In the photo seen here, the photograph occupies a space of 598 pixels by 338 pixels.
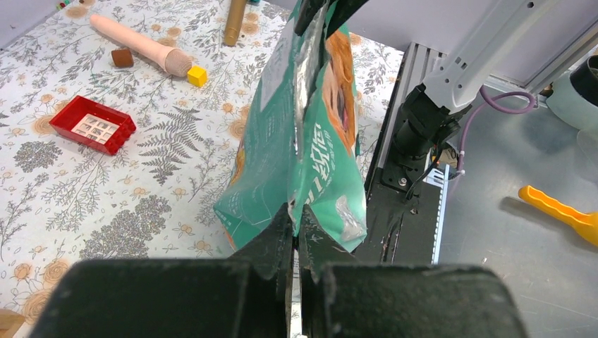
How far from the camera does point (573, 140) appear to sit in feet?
2.113

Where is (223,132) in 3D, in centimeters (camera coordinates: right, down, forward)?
(-13.6, -6.9, 53.2)

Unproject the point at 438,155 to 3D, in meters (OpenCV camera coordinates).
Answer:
(0.225, -0.026, 0.493)

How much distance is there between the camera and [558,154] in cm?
61.8

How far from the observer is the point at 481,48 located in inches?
13.85

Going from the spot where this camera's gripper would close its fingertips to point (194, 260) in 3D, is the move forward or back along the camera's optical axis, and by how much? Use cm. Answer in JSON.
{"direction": "back", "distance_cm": 11.5}

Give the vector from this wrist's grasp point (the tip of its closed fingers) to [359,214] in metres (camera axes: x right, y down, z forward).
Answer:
(0.051, 0.016, 0.099)

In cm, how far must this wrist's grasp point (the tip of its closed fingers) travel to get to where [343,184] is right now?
8.8

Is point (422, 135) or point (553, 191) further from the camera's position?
point (553, 191)

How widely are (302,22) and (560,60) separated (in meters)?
0.743

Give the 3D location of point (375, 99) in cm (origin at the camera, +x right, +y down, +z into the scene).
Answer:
(15.4, -14.9, 62.3)

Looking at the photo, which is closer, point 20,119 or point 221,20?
point 20,119

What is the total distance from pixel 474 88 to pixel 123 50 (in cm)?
59.3

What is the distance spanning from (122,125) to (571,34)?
0.863m

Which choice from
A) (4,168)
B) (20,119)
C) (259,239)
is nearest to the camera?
(259,239)

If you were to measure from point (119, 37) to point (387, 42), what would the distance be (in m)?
0.595

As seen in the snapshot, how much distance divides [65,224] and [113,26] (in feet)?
1.283

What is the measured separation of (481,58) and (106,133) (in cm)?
56.0

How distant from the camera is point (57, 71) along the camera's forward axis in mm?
547

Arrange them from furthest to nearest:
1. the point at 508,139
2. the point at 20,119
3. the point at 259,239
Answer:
the point at 508,139, the point at 20,119, the point at 259,239

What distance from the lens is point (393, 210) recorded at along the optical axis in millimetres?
501

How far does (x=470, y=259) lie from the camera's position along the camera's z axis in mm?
478

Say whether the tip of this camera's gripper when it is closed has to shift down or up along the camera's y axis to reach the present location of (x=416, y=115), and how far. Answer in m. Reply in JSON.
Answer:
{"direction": "up", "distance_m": 0.104}

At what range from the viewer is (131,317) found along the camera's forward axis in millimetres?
30

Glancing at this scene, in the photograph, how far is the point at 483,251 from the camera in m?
0.488

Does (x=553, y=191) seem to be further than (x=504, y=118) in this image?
No

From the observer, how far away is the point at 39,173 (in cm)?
45.1
